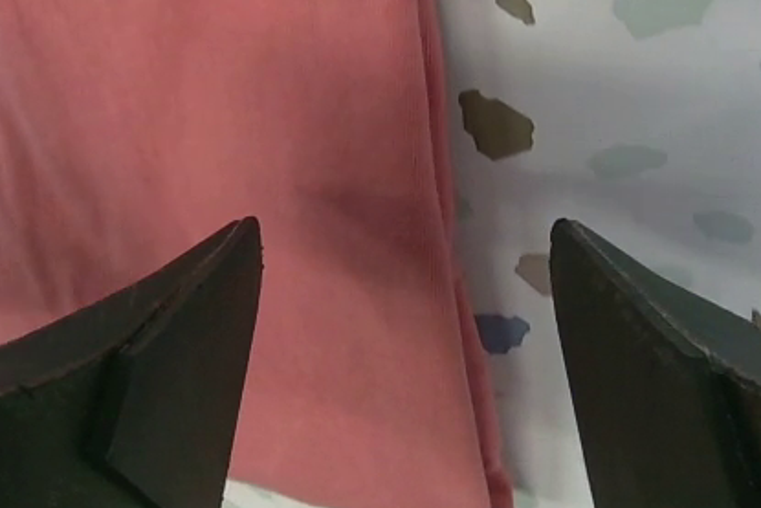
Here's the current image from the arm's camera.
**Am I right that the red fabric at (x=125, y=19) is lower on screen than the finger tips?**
No.

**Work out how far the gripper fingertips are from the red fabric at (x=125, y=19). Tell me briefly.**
Around 0.092 metres, I'd say.

